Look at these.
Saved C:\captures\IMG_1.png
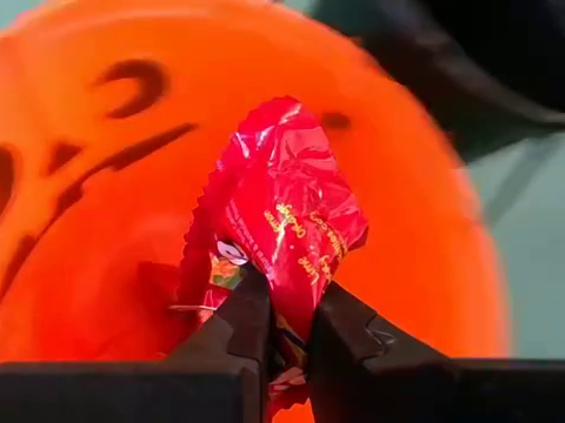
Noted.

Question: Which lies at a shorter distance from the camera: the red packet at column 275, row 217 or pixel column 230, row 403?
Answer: pixel column 230, row 403

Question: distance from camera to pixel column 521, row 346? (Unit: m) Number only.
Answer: 0.318

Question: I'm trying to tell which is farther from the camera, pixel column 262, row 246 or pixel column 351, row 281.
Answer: pixel column 351, row 281

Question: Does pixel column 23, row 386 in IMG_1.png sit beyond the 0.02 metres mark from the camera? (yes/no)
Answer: yes

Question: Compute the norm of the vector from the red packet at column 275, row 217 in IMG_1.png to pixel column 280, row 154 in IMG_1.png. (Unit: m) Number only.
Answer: 0.018

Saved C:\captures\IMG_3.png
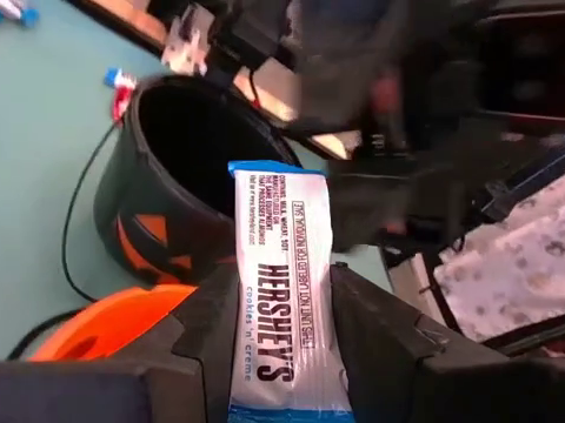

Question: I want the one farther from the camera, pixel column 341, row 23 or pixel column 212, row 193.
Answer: pixel column 212, row 193

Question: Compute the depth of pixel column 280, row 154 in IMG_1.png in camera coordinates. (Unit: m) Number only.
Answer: 0.098

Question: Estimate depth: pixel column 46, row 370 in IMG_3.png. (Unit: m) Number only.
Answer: 0.033

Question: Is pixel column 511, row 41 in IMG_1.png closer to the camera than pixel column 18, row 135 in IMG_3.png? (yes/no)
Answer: yes

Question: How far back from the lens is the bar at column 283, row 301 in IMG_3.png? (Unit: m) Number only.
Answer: 0.101

